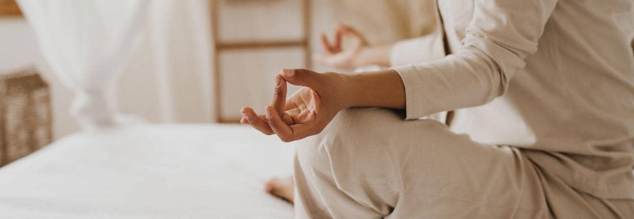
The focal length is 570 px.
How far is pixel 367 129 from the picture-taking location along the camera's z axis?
26.2 inches

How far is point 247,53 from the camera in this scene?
2.45 metres

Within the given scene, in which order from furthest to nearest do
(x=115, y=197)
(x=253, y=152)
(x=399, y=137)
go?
1. (x=253, y=152)
2. (x=115, y=197)
3. (x=399, y=137)

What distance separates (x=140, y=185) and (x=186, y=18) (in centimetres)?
149

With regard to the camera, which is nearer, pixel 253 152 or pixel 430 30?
pixel 253 152

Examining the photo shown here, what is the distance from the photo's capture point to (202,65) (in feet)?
8.15

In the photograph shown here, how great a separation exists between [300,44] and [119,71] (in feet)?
3.04

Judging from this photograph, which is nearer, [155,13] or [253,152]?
[253,152]

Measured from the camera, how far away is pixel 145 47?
8.02ft

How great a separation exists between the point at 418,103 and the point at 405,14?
1714 mm

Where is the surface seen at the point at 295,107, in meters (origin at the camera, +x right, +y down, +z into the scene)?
(-0.03, 0.00, 0.68)

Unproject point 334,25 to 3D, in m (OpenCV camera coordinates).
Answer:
(0.08, -0.36, 2.43)

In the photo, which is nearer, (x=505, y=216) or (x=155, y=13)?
(x=505, y=216)

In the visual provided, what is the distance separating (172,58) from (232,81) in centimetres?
28

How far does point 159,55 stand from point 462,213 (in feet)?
6.31

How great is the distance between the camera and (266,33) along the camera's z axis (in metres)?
2.46

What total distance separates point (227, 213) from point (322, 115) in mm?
356

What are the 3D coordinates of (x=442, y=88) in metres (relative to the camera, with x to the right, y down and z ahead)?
(0.15, -0.03, 0.70)

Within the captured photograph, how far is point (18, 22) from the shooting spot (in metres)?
2.29

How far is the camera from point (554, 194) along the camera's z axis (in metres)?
0.79

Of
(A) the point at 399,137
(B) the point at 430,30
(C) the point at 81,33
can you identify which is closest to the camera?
(A) the point at 399,137

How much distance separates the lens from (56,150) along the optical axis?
130 cm

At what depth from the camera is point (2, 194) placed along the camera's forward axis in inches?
39.9
